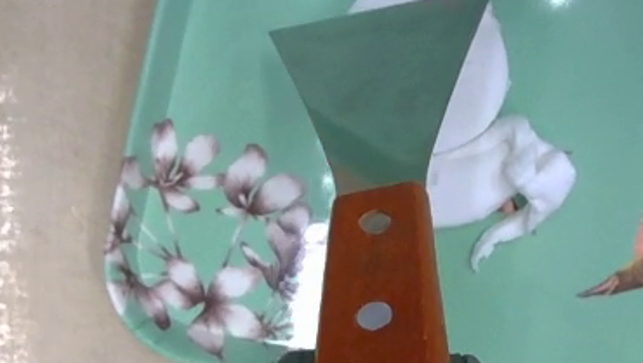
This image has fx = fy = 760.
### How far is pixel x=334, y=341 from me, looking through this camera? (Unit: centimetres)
12.8 cm

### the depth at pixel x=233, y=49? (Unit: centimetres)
31.4 cm

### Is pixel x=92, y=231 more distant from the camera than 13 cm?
yes

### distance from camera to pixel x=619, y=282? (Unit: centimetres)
34.2 cm

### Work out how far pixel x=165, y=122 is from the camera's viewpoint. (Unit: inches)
12.4 in

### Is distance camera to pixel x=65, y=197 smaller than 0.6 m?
yes

